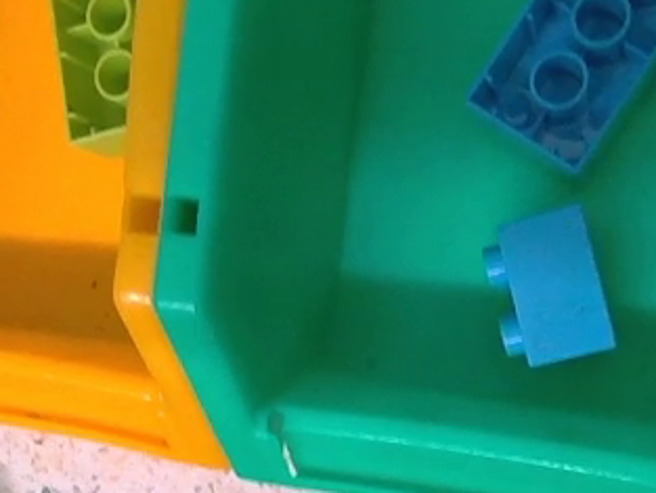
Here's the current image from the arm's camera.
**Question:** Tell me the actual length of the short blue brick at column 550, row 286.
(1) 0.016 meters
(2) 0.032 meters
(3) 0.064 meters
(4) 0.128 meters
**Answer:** 2

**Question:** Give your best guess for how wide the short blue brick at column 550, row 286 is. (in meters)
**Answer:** 0.019 meters

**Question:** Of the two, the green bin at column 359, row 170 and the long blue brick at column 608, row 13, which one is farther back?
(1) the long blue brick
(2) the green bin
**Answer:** 2

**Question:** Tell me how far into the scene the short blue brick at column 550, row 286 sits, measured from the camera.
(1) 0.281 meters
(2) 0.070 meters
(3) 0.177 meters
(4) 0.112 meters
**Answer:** 3

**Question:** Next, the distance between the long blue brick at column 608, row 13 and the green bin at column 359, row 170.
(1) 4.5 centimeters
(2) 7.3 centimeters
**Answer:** 2

